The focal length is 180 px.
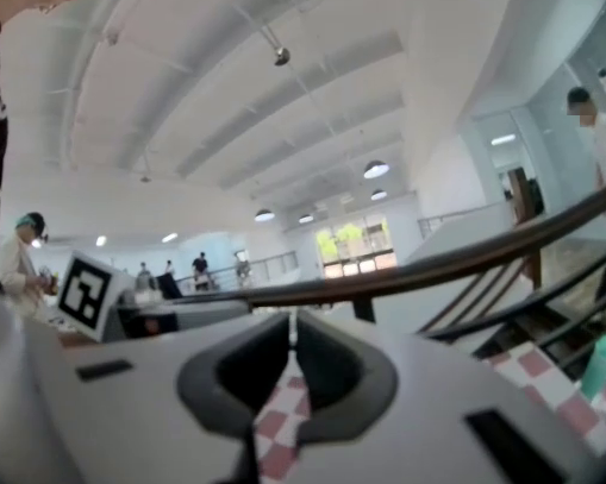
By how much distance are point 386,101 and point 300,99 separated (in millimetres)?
2003

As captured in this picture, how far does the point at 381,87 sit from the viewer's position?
266.8 centimetres

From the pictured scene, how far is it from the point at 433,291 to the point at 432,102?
2.935 m

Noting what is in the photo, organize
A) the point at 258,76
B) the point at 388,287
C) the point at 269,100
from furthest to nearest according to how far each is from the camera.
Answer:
1. the point at 269,100
2. the point at 258,76
3. the point at 388,287

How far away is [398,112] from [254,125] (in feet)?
10.705

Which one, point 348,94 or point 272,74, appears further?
point 348,94

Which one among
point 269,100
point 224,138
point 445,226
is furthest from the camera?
point 224,138

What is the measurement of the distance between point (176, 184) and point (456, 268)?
5196mm

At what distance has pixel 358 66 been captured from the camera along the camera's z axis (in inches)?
82.35

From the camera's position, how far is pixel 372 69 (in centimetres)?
220.6

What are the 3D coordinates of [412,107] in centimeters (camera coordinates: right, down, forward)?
(234.4, -273.0, 284.9)

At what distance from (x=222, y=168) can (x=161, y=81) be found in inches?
108.50

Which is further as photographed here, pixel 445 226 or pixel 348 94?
pixel 348 94

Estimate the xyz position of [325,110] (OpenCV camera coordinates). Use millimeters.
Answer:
(503, -2693, 3119)

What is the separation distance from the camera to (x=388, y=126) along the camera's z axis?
3829 millimetres

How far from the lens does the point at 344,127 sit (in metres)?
3.652

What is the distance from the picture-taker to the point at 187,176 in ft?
12.694

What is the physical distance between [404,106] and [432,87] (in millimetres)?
1465

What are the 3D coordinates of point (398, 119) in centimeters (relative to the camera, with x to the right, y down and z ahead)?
(240.2, -295.0, 357.8)

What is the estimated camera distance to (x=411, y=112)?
3015mm

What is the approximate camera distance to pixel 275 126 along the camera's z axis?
10.886 feet

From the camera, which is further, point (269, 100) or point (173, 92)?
point (269, 100)

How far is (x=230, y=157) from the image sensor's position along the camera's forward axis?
12.763 ft
